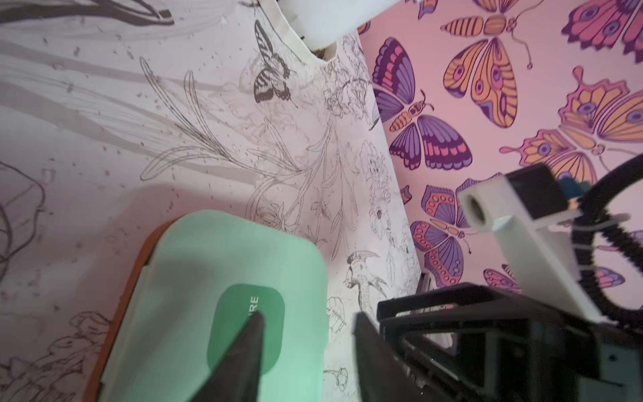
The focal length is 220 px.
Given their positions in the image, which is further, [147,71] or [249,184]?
[249,184]

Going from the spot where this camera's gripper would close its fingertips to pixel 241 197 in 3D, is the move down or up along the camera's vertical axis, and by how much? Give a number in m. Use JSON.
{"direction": "up", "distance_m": 0.051}

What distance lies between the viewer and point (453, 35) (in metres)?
0.453

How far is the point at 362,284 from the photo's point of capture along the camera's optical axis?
30.1cm

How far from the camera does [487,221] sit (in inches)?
5.91

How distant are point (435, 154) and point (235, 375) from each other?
1.847ft

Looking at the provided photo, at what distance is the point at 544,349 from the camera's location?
0.364 feet

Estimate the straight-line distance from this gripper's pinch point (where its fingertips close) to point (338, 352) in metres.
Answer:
0.176

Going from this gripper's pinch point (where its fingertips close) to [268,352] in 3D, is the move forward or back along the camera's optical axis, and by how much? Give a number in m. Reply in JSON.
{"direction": "forward", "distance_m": 0.025}

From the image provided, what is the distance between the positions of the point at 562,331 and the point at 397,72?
533 mm

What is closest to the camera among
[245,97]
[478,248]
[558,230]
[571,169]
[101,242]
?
[101,242]

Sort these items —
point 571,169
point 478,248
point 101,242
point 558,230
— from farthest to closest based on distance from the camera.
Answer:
1. point 478,248
2. point 571,169
3. point 558,230
4. point 101,242

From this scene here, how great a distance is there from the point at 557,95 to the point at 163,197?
1.994 feet

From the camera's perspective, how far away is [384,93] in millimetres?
545

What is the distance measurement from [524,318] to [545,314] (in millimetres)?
13

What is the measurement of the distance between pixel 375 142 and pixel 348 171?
158 mm

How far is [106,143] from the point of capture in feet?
0.377

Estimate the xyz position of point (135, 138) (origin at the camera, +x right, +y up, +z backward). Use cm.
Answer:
(-9.7, 3.1, -12.6)

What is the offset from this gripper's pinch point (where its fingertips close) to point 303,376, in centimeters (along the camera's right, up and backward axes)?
(-0.4, -4.9, -3.8)

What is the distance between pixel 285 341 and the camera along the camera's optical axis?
0.130 metres

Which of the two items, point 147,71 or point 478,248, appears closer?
point 147,71

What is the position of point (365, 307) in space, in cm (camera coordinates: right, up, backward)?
(7.3, -13.6, -29.9)

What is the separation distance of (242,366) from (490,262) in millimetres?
610

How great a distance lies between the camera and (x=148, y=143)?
0.428ft

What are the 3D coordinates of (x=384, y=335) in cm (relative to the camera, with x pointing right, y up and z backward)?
(4.9, -8.5, -14.8)

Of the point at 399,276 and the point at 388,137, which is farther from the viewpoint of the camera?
the point at 388,137

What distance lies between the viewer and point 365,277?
0.314m
